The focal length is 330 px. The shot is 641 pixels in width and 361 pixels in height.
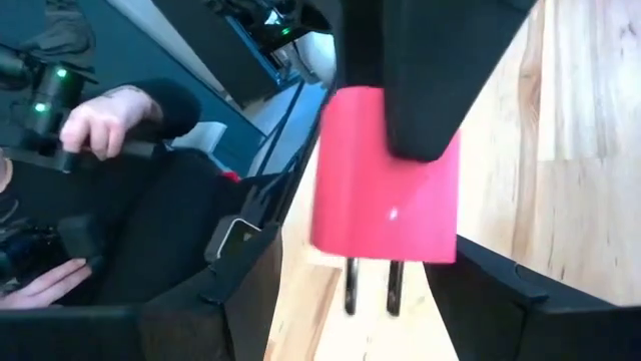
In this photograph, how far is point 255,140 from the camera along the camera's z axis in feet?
7.625

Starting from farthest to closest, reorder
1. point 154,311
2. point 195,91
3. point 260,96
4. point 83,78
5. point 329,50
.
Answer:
point 260,96 > point 195,91 > point 329,50 > point 83,78 > point 154,311

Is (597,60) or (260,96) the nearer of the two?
(597,60)

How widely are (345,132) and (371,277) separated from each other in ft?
0.621

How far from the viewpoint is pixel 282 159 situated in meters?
2.058

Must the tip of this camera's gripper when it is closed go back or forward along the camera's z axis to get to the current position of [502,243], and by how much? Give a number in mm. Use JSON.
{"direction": "forward", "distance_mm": 88}

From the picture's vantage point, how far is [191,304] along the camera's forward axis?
0.057m

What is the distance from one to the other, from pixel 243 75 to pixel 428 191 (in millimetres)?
2903

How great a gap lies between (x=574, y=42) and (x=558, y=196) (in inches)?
5.18

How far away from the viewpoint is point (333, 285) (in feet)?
0.852

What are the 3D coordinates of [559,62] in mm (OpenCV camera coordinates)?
(173, -88, 240)

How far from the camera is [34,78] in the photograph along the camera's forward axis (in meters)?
0.372

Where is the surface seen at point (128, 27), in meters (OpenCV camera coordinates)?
(-0.937, -0.724, 1.519)

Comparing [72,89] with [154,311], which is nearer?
[154,311]

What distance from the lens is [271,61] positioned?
2.747 m

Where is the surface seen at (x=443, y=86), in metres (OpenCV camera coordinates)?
(0.023, -0.019, 0.065)

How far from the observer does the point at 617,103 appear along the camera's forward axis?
0.199m

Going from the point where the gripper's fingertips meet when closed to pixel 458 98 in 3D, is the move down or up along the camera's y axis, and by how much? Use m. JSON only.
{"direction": "up", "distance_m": 0.035}

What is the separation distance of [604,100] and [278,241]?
0.756 feet

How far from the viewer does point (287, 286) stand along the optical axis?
0.290 meters

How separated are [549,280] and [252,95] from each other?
3.019 meters

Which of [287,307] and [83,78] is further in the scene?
[83,78]

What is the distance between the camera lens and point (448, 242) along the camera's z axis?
0.250ft

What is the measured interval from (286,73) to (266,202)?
104.40 inches

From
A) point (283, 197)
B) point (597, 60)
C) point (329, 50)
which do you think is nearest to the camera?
point (597, 60)

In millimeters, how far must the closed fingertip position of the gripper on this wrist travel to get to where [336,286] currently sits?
162

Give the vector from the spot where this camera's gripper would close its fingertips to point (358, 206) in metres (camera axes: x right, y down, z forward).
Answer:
(-0.004, -0.013, -0.037)
